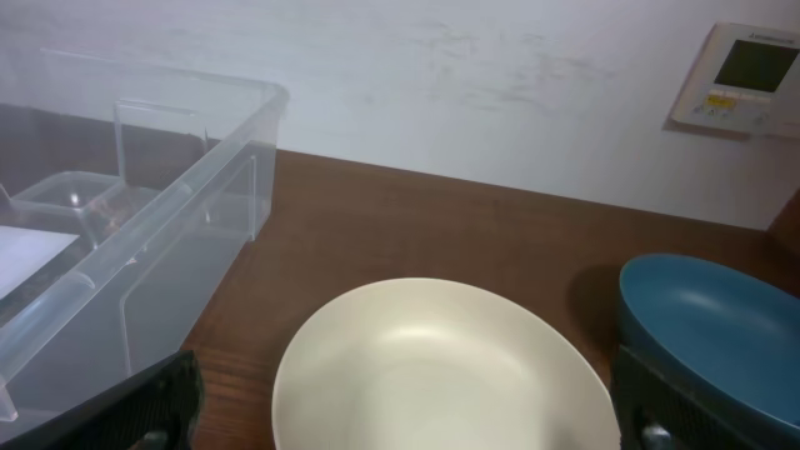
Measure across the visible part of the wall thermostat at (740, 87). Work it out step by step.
Physical span ≈ 13.3 cm
Endpoints: (734, 131), (749, 27)
Apparent span = √((749 - 734)² + (131 - 27)²) = 105 px
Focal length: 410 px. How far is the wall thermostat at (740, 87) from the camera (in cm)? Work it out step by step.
Distance from the camera = focal length · physical span / apparent span = 410 · 13.3 / 105 = 51.9 cm
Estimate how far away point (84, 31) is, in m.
0.56
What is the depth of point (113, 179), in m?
0.46
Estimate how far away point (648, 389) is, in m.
0.08
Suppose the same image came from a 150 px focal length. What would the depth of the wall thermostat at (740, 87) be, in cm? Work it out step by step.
Distance from the camera = focal length · physical span / apparent span = 150 · 13.3 / 105 = 19.0 cm
